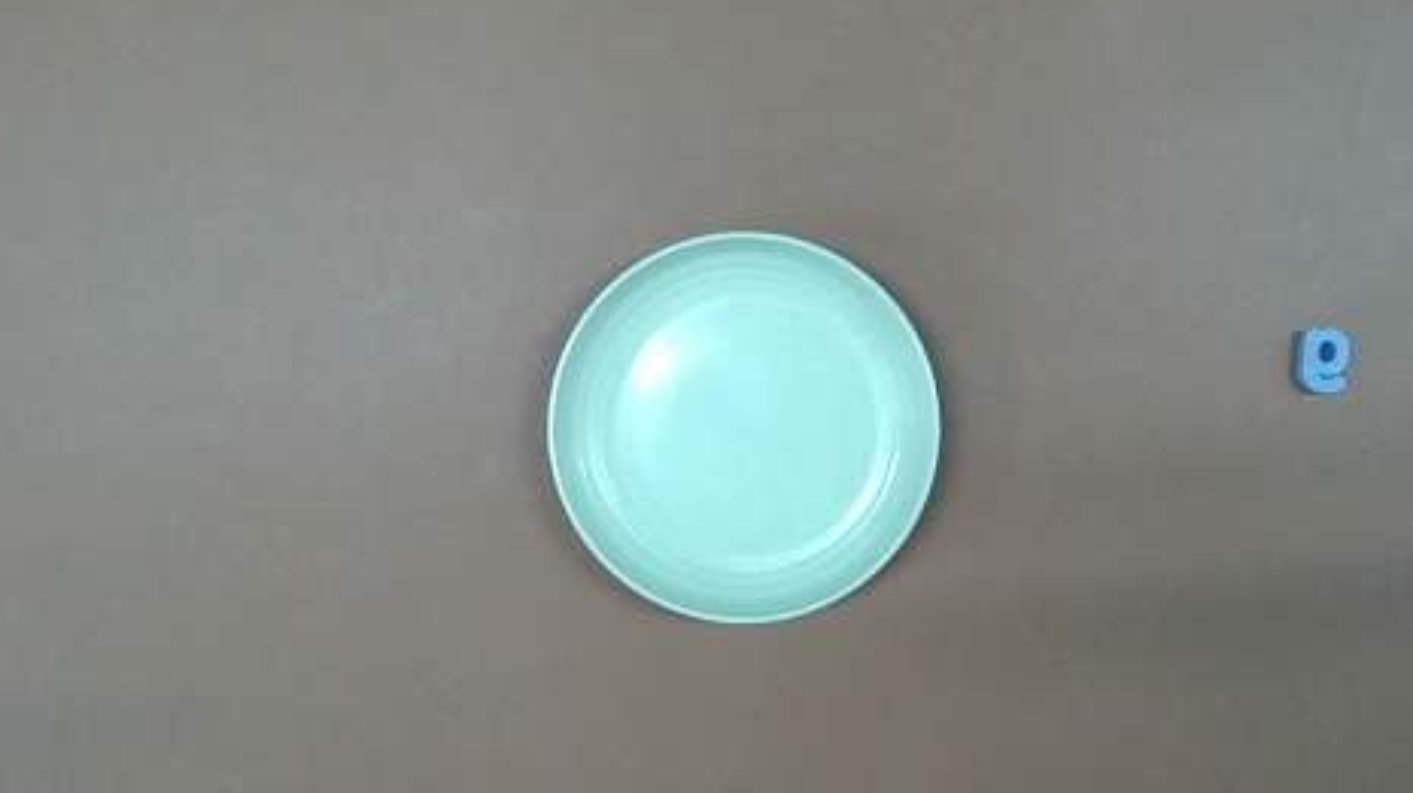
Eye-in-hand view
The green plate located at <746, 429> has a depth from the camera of 625 millimetres.
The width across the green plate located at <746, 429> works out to 201 millimetres.
